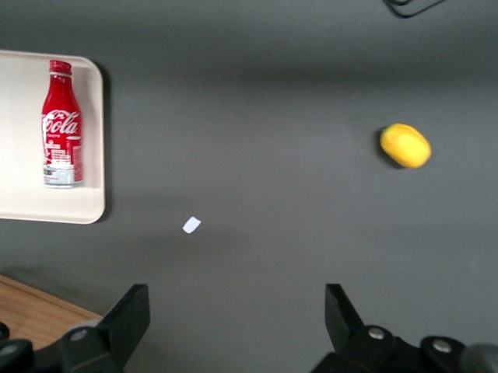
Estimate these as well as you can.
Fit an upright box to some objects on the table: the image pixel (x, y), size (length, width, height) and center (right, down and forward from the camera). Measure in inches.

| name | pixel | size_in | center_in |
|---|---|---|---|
| yellow lemon | [403, 143] | [3.0, 2.1, 2.0] | [9.5, -2.6, 18.6] |

